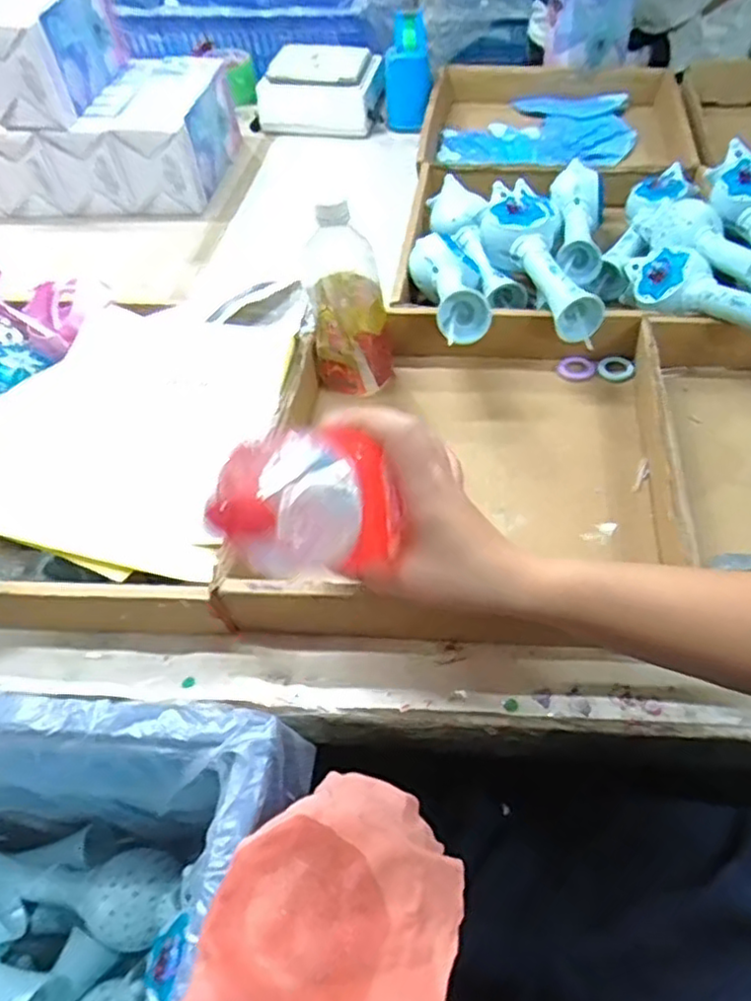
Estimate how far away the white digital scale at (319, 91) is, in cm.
108.0
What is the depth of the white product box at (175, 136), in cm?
95.7
